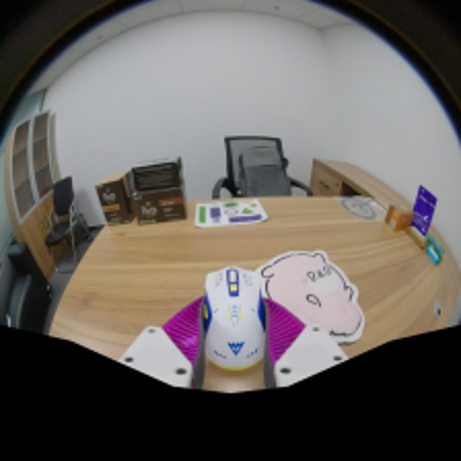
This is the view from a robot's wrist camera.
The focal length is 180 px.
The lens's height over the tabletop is 262 mm.
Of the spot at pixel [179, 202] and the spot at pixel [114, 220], the spot at pixel [179, 202] is higher.
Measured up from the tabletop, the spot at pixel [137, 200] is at 83 mm.
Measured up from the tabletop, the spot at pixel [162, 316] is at 0 mm.
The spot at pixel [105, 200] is 93 mm above the tabletop.
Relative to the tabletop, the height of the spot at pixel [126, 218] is 20 mm.
